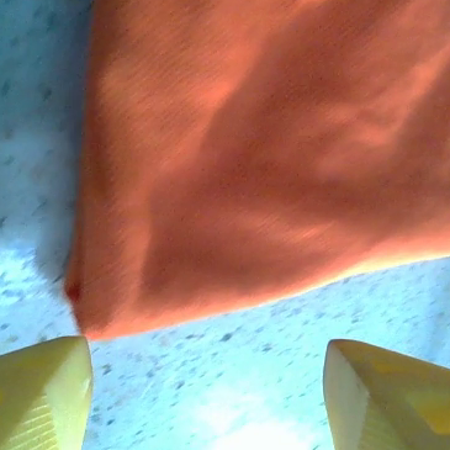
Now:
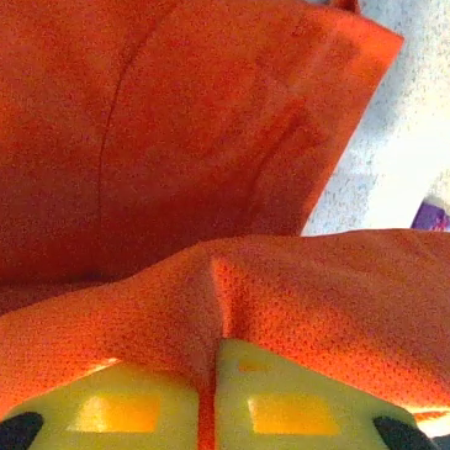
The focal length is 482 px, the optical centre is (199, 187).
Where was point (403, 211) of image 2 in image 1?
out of view
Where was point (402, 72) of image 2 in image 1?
out of view
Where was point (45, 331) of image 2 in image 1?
moved
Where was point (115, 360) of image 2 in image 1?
moved
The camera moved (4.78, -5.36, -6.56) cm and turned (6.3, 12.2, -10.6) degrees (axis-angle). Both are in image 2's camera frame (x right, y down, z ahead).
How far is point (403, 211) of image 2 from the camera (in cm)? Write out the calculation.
Same point in image 1: out of view, so can't triangulate
Estimated depth ≈ 42.6 cm
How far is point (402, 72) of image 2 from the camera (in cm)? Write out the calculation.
Same point in image 1: out of view, so can't triangulate
Estimated depth ≈ 33.8 cm
